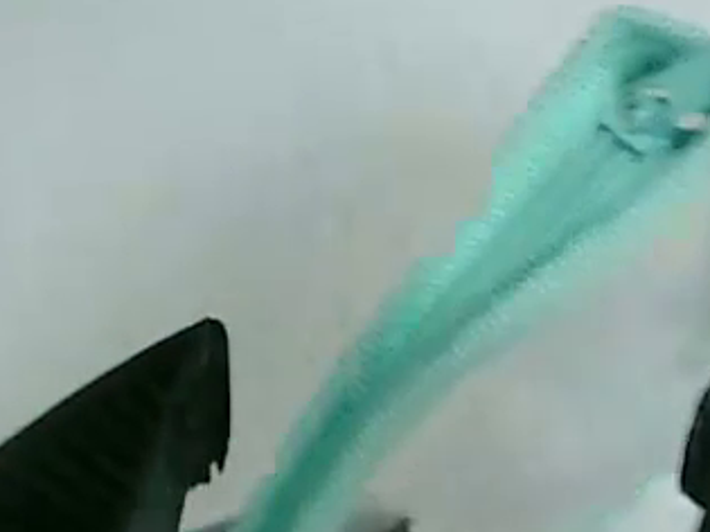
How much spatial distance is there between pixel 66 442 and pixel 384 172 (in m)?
0.306

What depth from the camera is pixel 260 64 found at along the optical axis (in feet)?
1.462

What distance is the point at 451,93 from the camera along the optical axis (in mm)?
401

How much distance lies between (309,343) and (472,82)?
121mm

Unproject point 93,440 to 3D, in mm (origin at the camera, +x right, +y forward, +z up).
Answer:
(-27, 107, -18)

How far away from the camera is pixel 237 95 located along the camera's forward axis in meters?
0.446

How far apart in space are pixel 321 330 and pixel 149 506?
11.56 inches

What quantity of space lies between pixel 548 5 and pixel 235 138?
0.470 feet

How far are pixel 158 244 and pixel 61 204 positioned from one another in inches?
2.51

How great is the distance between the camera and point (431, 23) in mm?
414

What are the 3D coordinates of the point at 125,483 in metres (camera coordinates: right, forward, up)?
(-0.023, 0.102, -0.021)

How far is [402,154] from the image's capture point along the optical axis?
0.403m

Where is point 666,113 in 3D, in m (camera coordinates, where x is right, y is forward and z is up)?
(0.042, 0.140, 0.021)

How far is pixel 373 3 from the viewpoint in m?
0.428

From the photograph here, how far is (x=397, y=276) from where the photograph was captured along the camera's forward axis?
39.0 cm

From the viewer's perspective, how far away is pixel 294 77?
1.430 feet

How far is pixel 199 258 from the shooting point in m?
0.431

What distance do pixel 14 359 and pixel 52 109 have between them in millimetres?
125
